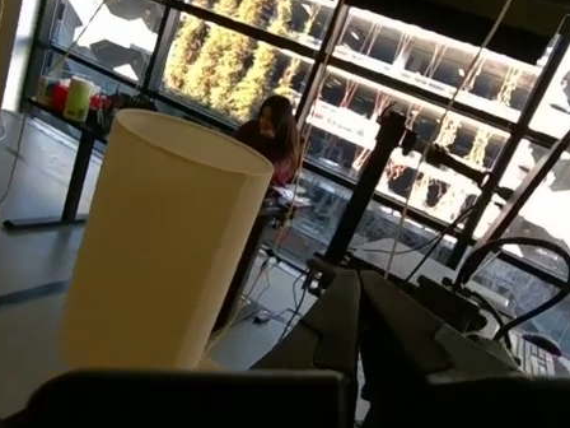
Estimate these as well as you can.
the spot at x=213, y=217 range from camera = 0.37 meters
camera depth of the spot at x=341, y=15 = 3.17 meters
distance camera to the spot at x=537, y=205 = 2.89 meters
the spot at x=451, y=66 depth estimate = 2.93 meters
depth of the spot at x=369, y=22 = 3.12 meters
foreground pick, the spot at x=1, y=390 vs the spot at x=149, y=3 = The spot at x=1, y=390
